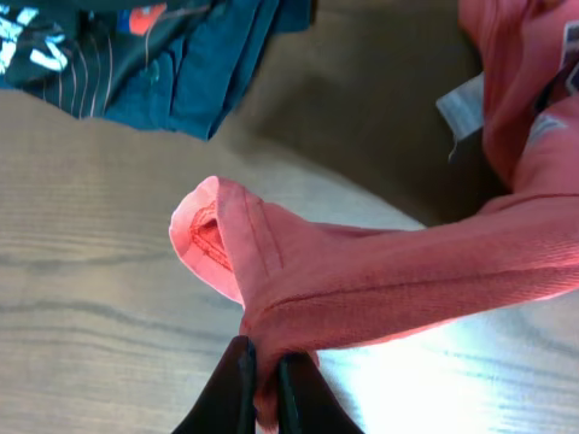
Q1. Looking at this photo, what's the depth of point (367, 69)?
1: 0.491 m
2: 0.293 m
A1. 2: 0.293 m

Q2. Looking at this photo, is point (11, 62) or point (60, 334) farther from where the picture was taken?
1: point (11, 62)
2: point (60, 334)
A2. 2: point (60, 334)

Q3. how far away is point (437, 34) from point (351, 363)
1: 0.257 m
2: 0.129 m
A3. 1: 0.257 m

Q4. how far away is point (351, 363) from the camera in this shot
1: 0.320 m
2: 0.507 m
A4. 1: 0.320 m

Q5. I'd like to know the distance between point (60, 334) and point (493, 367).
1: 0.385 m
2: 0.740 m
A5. 1: 0.385 m

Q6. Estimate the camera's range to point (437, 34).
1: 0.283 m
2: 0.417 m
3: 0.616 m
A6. 1: 0.283 m

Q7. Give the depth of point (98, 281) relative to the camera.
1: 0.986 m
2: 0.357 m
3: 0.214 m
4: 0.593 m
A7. 2: 0.357 m

